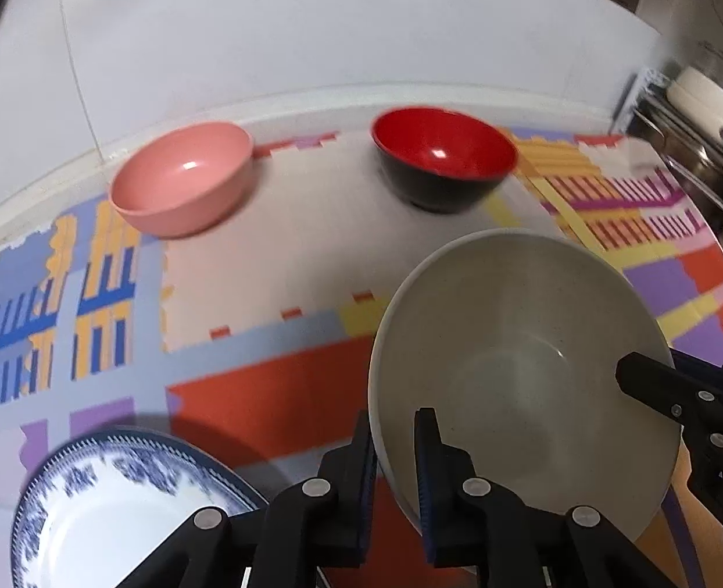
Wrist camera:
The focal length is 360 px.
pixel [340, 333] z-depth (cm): 22.3
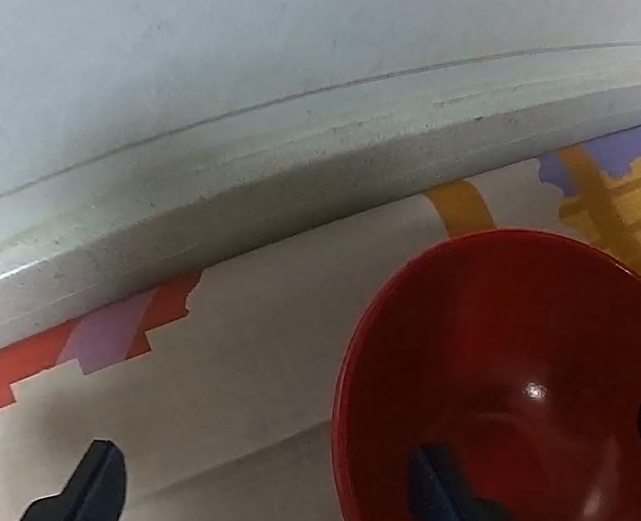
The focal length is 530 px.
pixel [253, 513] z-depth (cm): 14.5
